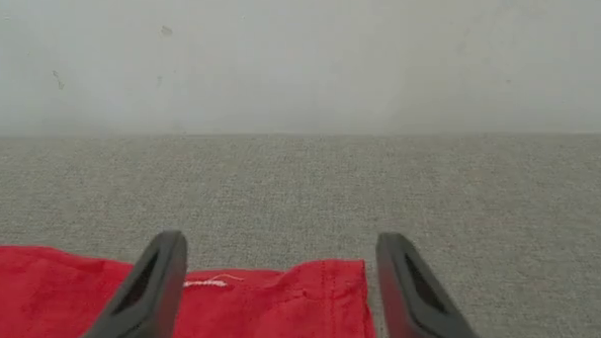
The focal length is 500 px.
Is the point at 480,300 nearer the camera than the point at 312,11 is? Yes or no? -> Yes.
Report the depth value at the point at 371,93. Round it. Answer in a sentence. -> It's about 0.50 metres away.
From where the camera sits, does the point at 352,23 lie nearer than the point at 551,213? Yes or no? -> No.
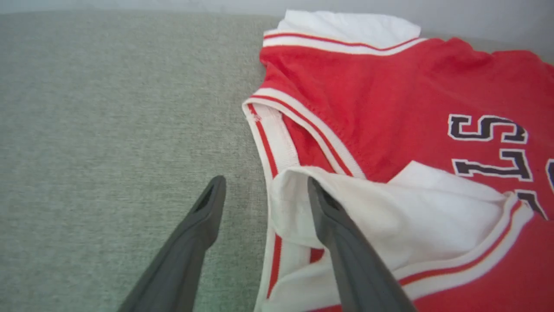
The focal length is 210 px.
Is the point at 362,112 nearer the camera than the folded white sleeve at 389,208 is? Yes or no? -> No.
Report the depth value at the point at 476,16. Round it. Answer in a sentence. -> It's about 0.34 metres away.
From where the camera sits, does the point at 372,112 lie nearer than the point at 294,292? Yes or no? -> No.
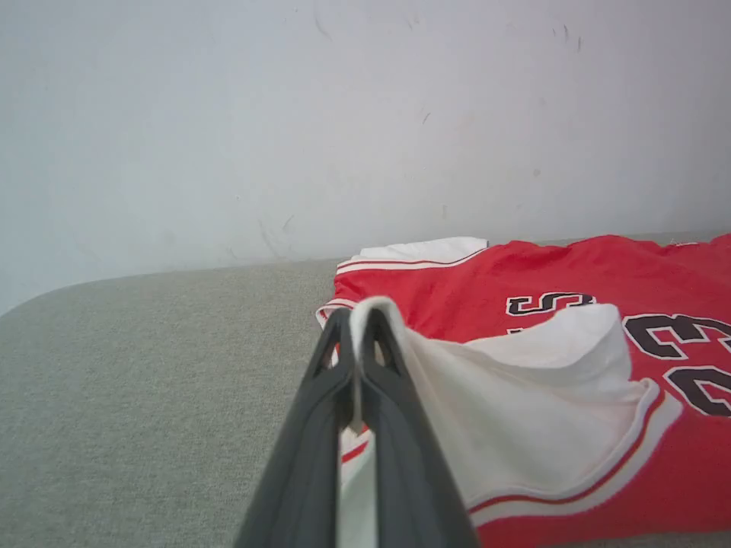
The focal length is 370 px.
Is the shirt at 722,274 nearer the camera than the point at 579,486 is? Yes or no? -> No.
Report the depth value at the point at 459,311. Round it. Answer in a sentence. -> It's about 0.29 metres away.
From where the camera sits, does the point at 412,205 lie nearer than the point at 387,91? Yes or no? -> No.
